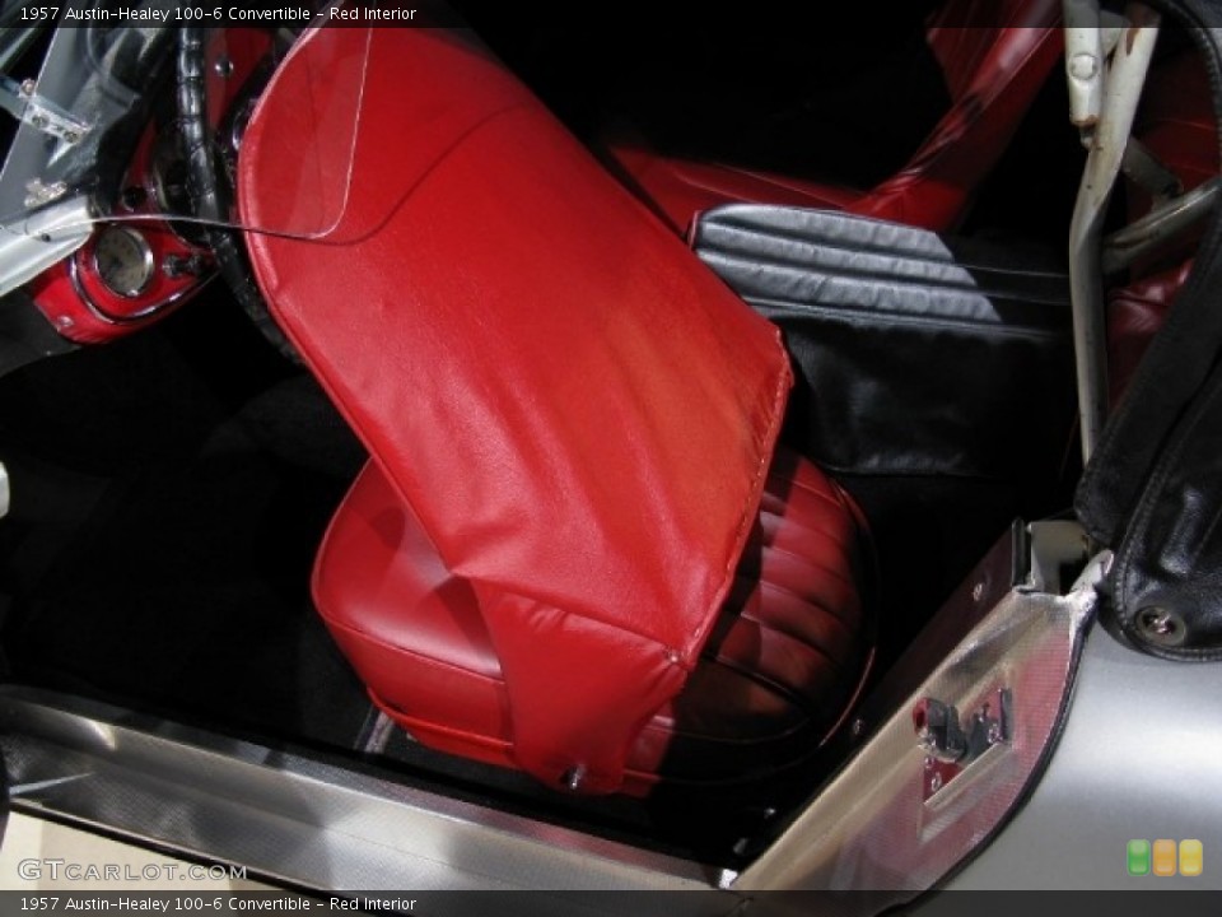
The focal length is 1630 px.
Prompt: Determine whether the steering wheel at (219, 177) or the black leather panel at (908, 343) is closer to the camera.
Response: The steering wheel

Prompt: Measure how far the black leather panel at (908, 343) and the steering wheel at (219, 177) are from each other. Report lengths in cm.
Response: 77 centimeters

Prompt: Tell me how far it is between the chrome latch at (960, 736) and the point at (9, 727). Report lengths in cm.
Response: 103 centimeters

